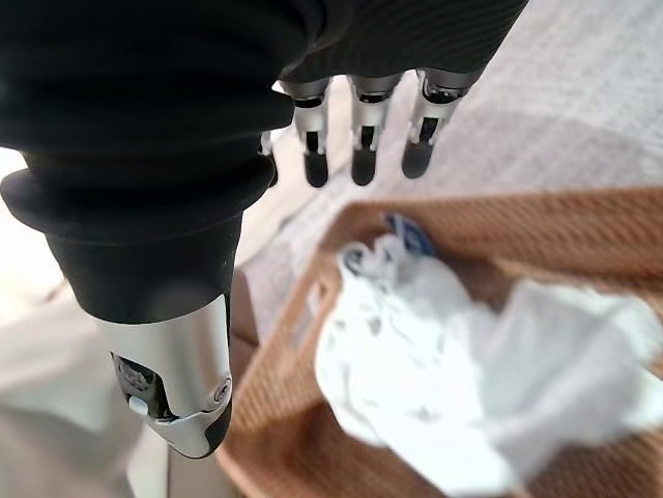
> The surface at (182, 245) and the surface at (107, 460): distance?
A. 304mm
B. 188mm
A. 304mm
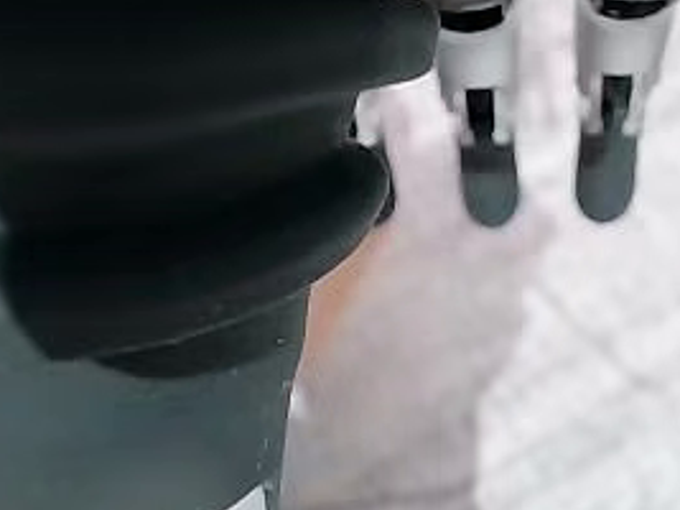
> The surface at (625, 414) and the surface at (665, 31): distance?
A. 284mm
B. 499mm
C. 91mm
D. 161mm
B. 499mm
